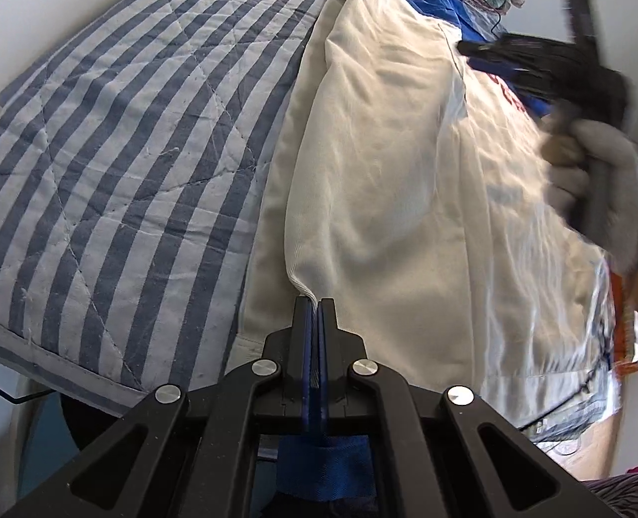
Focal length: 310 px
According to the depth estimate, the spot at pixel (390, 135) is 200 millimeters from the camera.
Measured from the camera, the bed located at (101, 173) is 119 millimeters away.
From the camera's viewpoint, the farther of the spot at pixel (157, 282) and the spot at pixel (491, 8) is the spot at pixel (491, 8).
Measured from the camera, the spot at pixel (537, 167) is 345 millimeters away.
